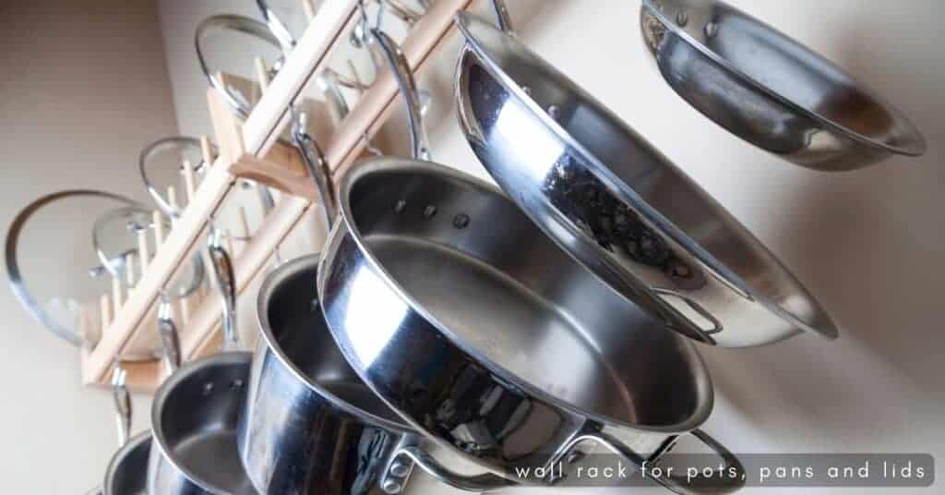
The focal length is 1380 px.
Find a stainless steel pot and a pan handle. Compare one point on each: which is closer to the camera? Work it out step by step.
Stainless steel pot: pixel (620, 200), depth: about 92.5 cm
Pan handle: pixel (405, 91), depth: about 124.9 cm
Compare the depths: 92.5 < 124.9
Closer to the camera: stainless steel pot
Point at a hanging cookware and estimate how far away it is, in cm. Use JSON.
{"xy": [41, 259], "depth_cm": 178.0}
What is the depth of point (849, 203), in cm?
104.4
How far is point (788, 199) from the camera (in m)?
1.09
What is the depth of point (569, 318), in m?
1.20
